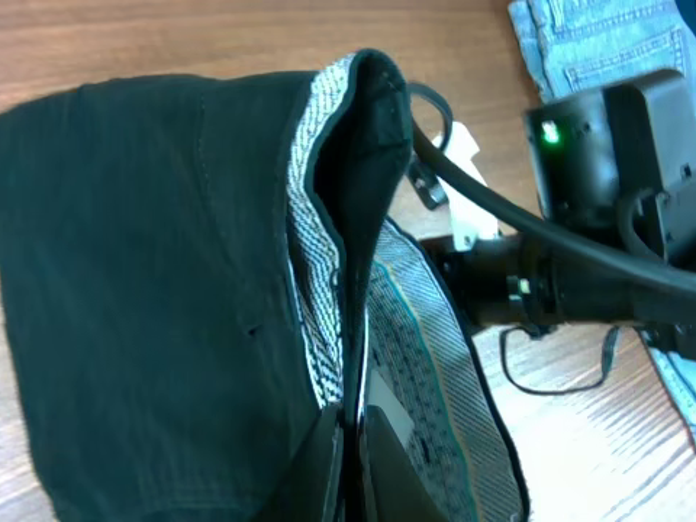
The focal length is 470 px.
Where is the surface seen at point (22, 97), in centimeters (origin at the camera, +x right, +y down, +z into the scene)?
(-21.6, -10.8, 31.4)

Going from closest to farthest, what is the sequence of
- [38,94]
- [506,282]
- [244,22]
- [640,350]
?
[506,282], [38,94], [244,22], [640,350]

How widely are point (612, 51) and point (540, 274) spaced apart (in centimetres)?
37.6

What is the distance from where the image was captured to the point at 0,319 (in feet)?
0.94

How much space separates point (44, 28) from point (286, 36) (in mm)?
174

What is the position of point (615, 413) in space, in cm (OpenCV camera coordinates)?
(26.2, 15.0, 45.2)

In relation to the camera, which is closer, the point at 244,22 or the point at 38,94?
the point at 38,94

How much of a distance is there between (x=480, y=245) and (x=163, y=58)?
270 mm

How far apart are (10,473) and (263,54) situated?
33.7cm

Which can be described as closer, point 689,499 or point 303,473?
point 303,473

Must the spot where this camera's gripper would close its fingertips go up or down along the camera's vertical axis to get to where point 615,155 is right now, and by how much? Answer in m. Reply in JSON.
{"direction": "up", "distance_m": 0.080}

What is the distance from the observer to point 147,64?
348mm

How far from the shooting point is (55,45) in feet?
1.07

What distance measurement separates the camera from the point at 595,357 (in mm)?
456

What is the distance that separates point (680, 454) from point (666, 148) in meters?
0.43

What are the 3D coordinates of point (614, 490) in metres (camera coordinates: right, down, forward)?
(0.251, 0.217, 0.433)

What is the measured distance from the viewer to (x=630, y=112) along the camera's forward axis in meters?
0.19

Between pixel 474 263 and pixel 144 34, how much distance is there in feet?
0.96

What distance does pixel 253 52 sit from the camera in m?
0.38

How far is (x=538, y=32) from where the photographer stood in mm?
471

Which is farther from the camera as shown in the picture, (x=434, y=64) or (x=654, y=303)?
(x=434, y=64)

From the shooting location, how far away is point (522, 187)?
0.46 metres

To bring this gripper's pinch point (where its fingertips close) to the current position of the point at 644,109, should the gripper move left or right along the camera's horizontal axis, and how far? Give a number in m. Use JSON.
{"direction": "right", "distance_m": 0.119}

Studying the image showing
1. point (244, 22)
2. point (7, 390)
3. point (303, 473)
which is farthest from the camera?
point (244, 22)

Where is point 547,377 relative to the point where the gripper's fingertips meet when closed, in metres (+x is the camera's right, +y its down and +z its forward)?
(0.184, 0.074, 0.334)

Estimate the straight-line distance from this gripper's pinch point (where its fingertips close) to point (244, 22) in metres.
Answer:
0.38

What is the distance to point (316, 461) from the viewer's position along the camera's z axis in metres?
0.07
